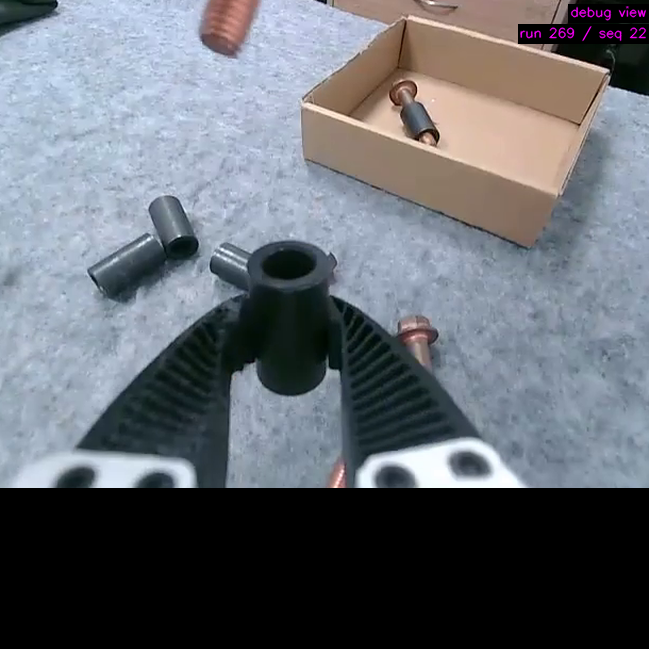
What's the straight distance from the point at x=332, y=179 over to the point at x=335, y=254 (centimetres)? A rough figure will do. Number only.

6

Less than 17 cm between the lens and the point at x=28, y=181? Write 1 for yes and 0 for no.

0

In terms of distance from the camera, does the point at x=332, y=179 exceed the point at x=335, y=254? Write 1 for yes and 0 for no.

1

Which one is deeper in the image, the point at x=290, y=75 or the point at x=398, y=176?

point at x=290, y=75

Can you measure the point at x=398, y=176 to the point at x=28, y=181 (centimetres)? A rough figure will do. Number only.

22

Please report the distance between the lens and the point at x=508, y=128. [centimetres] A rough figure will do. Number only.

34

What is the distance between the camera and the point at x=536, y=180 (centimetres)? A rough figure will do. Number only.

30

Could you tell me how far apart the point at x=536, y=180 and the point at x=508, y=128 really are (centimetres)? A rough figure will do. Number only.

6

